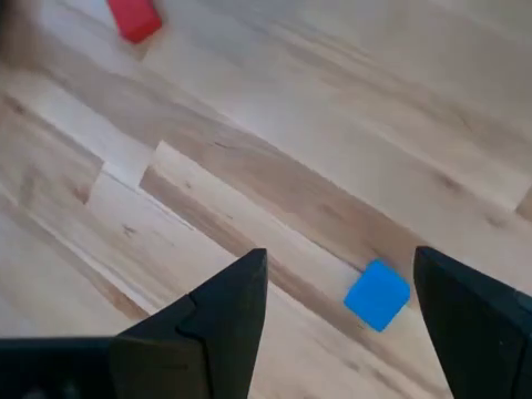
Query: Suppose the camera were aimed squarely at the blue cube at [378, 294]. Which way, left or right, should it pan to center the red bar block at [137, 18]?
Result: left
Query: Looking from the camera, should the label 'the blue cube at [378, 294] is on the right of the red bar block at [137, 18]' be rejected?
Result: no
